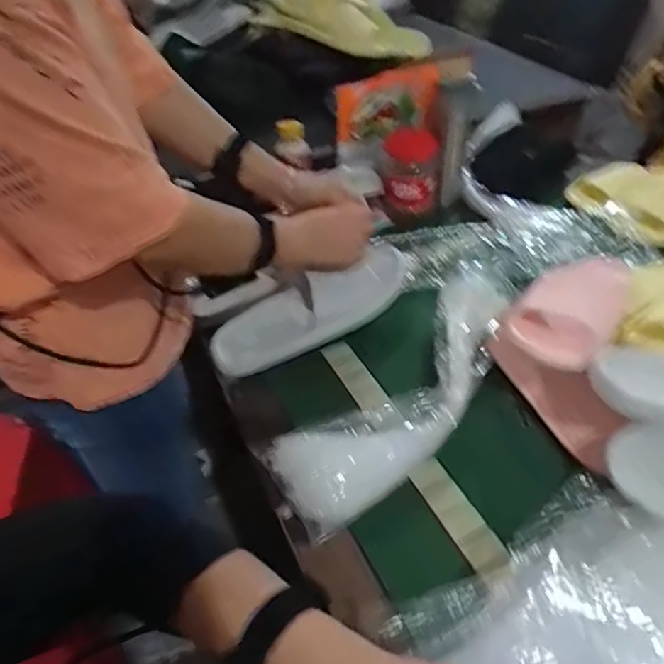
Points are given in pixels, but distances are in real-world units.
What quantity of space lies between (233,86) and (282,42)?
0.404 ft

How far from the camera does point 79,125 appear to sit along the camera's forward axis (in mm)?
395

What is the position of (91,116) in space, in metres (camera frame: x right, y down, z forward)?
(-0.177, -0.159, 0.399)

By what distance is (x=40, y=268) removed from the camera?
0.469 metres

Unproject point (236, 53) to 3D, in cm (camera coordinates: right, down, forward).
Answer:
(-17.2, -50.3, 97.9)

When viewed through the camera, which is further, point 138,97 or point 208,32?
point 208,32

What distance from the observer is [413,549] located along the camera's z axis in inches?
20.13

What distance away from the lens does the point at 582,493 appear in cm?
51.0

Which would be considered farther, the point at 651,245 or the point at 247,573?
the point at 651,245

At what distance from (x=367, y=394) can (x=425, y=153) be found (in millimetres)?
488

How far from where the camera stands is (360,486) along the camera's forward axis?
572mm

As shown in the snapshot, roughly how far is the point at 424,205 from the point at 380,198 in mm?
85

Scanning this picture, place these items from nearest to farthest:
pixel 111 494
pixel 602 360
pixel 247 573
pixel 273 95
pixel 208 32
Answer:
pixel 247 573 < pixel 602 360 < pixel 111 494 < pixel 273 95 < pixel 208 32

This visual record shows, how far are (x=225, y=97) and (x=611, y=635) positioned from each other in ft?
3.399

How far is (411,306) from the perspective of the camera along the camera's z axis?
726 mm

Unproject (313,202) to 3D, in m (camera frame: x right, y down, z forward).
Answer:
(-0.023, -0.161, 0.674)

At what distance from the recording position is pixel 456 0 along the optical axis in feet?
6.639

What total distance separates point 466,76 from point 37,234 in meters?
0.704

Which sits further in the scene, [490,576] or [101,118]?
[490,576]

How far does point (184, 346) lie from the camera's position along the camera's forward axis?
65.0 cm

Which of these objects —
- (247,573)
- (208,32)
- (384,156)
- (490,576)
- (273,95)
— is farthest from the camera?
(208,32)

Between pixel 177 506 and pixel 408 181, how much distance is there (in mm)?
620

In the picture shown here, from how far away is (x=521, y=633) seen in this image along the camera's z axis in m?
0.381
